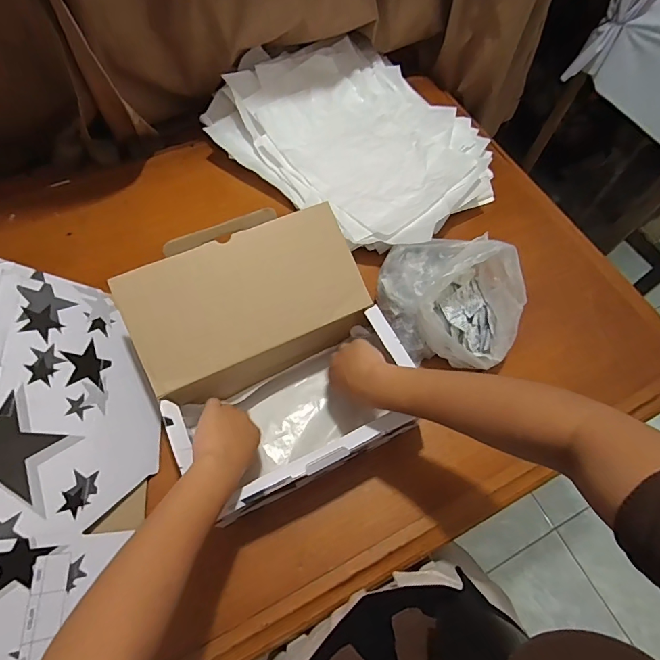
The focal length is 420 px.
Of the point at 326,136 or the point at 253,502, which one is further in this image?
the point at 326,136

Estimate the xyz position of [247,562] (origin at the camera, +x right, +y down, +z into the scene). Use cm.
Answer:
(-9.6, 27.1, 49.5)

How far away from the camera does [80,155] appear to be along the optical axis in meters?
0.803

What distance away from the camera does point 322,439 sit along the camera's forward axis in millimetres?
547

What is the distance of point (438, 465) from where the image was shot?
1.815 ft

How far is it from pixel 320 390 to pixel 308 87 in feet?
1.856

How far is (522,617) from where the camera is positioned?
3.501 feet

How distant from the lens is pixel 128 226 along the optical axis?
70.3cm

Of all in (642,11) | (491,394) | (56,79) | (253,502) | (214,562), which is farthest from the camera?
(642,11)

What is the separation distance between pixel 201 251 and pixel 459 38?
0.650m

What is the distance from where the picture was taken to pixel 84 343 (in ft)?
1.685

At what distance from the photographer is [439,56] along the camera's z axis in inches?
32.85

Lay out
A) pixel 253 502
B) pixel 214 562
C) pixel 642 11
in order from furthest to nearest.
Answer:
pixel 642 11
pixel 214 562
pixel 253 502

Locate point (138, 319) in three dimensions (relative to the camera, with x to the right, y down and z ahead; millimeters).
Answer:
(-215, -12, 478)

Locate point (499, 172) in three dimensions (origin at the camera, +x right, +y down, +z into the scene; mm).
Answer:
(303, -283, 760)

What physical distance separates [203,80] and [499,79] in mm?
547

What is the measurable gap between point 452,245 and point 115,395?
474 millimetres

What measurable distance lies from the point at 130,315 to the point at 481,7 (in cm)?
76.2

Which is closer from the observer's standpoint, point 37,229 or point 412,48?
point 37,229

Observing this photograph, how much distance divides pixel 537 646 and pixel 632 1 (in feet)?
3.498

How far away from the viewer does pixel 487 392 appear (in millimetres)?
363

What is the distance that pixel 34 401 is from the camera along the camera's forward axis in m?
0.451

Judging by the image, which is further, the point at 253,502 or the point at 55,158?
the point at 55,158
